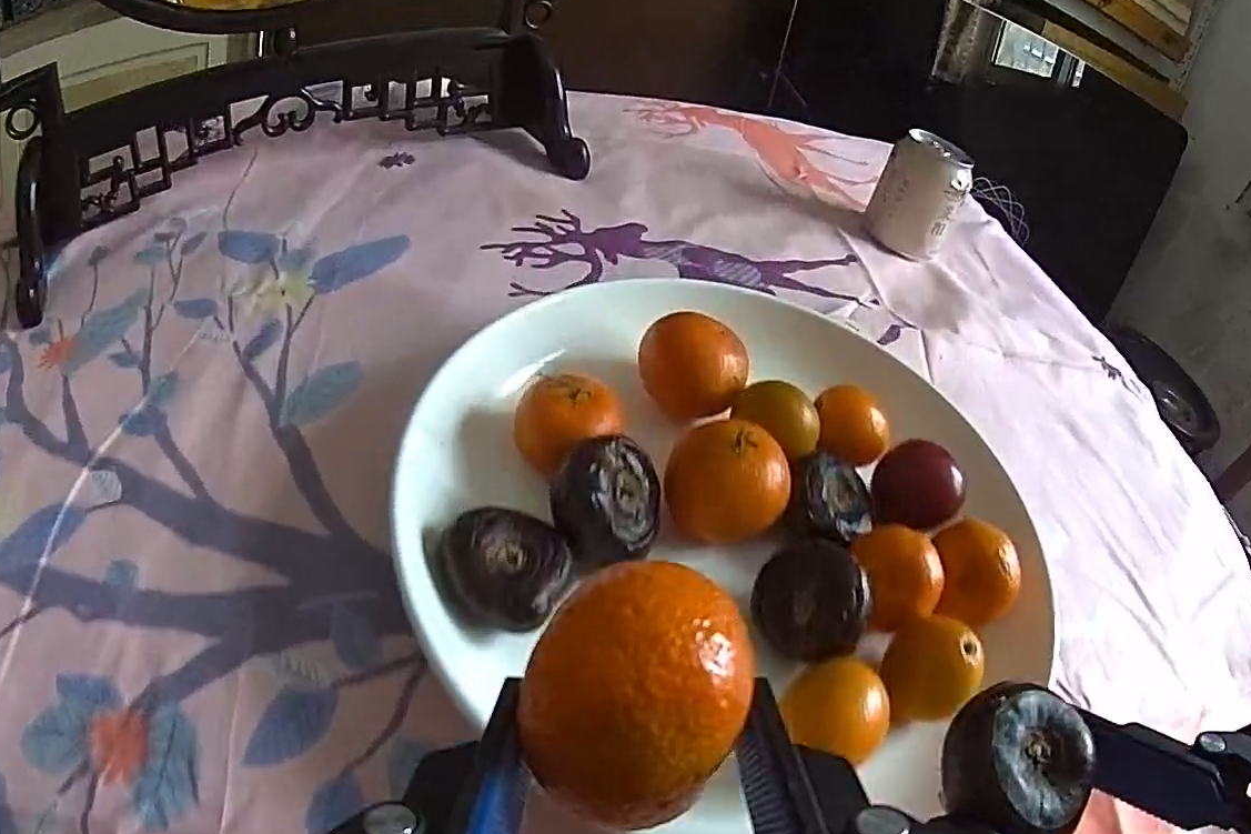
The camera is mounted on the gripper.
Input: Would the big orange at [638, 692] be too wide for fingers opened to 3 in?
[1] Yes [2] No
Output: 2
Input: When the big orange at [638, 692] is the comparison point, does the white plate at [455, 394] sit farther from the camera or closer to it?
[1] closer [2] farther
Output: 2
Input: On the screen, to get to the big orange at [638, 692], which vertical direction does the white plate at [455, 394] need to take?
[1] up [2] down
Output: 2
